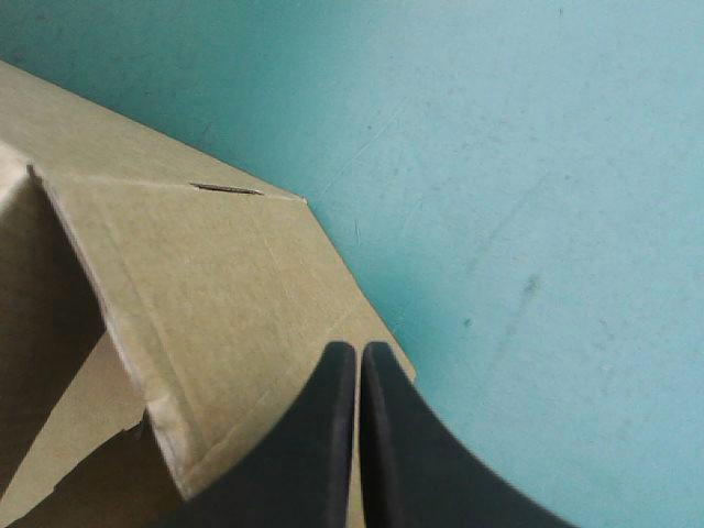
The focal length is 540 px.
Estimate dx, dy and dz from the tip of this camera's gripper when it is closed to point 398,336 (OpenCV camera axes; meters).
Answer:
(0.024, 0.019, 0.163)

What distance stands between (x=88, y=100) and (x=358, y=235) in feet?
0.54

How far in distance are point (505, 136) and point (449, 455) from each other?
23.6 centimetres

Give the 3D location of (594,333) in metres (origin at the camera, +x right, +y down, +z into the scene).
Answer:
(0.124, 0.048, 0.278)

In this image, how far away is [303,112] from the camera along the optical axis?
295 millimetres

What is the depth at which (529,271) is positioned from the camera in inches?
11.10

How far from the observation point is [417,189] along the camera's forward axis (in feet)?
0.95

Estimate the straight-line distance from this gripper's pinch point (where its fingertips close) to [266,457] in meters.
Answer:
0.05

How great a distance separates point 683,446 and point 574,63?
0.20 metres

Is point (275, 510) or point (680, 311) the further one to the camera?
point (680, 311)

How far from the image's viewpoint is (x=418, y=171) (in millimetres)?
289

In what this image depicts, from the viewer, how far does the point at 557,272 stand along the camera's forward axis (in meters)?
0.28

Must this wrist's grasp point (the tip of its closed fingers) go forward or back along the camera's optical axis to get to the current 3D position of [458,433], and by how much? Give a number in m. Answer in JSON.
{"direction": "forward", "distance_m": 0.158}

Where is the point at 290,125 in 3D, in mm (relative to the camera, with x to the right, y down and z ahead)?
(-32, -61, 295)

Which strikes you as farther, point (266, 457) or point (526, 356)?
point (526, 356)

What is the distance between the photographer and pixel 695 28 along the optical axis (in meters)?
0.28

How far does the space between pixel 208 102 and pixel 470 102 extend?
0.14 meters

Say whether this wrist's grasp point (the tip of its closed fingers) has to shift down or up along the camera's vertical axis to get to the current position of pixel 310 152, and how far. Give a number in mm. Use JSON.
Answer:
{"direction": "up", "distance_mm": 79}

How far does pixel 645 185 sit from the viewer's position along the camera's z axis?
280mm

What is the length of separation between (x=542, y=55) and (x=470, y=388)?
0.18 metres

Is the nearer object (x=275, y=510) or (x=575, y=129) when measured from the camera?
(x=275, y=510)

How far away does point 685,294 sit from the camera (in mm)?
276

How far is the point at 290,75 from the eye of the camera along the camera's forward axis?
296mm

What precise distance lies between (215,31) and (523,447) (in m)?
0.27

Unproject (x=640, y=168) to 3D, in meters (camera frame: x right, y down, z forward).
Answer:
(0.148, -0.036, 0.280)
